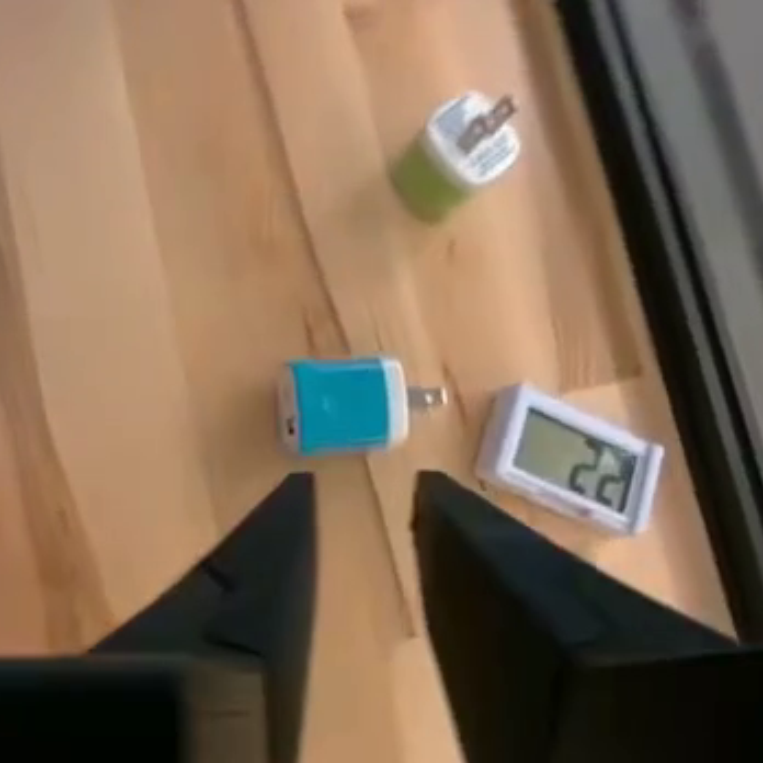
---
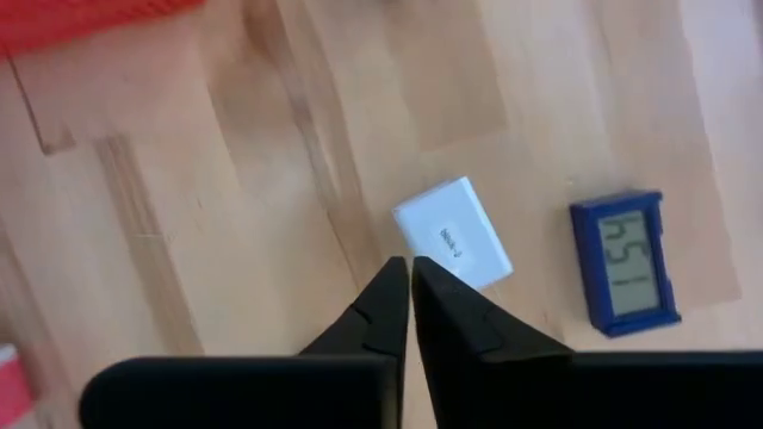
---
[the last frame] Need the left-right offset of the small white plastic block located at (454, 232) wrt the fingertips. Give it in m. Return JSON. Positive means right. {"right_m": 0.022}
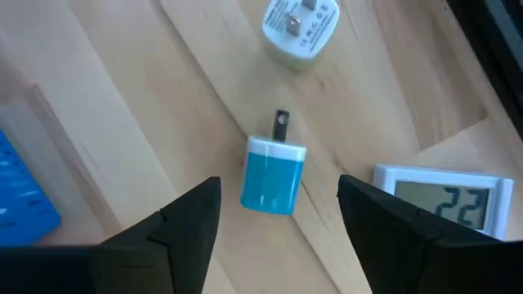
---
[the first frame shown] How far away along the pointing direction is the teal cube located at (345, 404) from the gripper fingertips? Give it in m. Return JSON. {"value_m": 0.107}
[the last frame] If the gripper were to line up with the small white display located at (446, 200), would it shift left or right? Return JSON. {"value": "right"}
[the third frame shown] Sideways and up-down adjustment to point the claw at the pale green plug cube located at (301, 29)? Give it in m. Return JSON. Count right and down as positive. {"right_m": 0.008, "down_m": -0.062}
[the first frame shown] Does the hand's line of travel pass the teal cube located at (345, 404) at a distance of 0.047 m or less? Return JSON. {"value": true}
